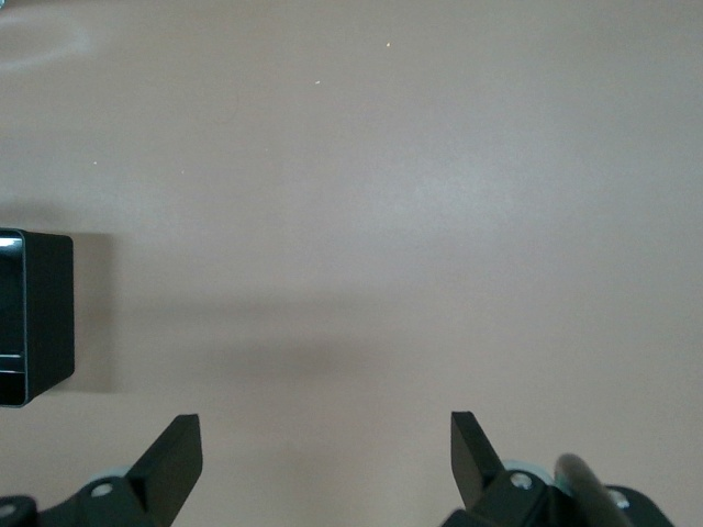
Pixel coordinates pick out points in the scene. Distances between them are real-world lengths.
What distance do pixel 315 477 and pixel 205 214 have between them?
438mm

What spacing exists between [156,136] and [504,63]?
518 millimetres

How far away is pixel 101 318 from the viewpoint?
2.170 feet

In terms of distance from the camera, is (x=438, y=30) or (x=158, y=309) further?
(x=158, y=309)

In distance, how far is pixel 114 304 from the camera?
65.8 centimetres

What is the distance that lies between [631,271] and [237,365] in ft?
1.951

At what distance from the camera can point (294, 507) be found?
26.09 inches

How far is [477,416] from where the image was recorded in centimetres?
63.3

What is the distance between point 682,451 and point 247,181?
2.466 feet

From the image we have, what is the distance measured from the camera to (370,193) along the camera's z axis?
61.9 centimetres

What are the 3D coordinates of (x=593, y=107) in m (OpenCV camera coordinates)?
(0.335, -0.221, 0.589)

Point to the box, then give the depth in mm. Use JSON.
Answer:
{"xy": [33, 318], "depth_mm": 564}

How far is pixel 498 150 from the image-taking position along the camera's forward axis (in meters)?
0.602

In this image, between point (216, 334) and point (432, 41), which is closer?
point (432, 41)

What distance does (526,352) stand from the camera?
621mm

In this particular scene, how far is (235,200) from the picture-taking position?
2.078 feet

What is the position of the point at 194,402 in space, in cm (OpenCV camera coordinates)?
(-24.9, 21.5, 66.2)
